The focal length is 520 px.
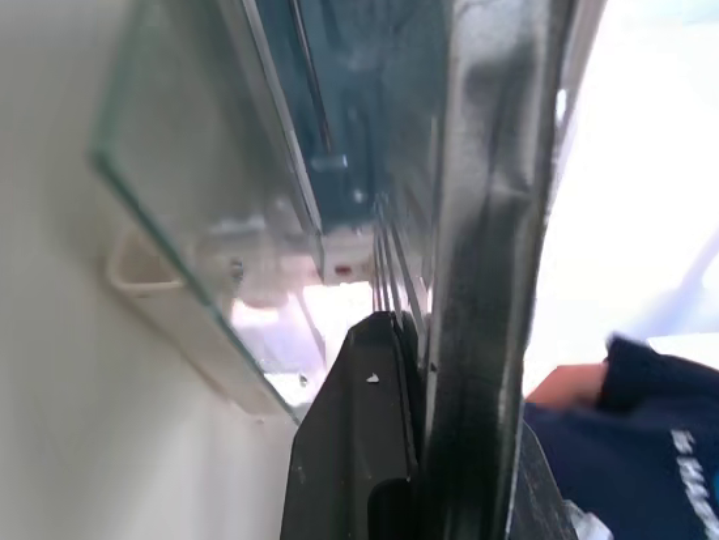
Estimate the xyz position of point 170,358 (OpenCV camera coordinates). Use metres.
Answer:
(-0.069, 0.033, 0.186)

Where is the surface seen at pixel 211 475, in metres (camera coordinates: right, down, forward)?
(-0.064, 0.088, 0.217)

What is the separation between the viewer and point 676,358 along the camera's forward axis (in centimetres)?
79.1

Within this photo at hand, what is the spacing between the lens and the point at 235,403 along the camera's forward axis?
25.4 centimetres

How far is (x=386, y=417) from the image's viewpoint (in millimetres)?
64

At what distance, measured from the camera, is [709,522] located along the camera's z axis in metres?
0.591

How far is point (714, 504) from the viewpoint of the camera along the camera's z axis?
0.601 m

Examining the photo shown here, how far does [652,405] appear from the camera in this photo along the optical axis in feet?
2.479

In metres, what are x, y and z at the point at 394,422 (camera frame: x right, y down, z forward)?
(0.004, 0.019, 0.064)

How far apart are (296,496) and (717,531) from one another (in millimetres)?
723

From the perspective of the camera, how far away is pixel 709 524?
58.9 cm

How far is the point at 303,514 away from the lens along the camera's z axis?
5.7 centimetres

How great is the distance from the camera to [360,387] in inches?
2.70
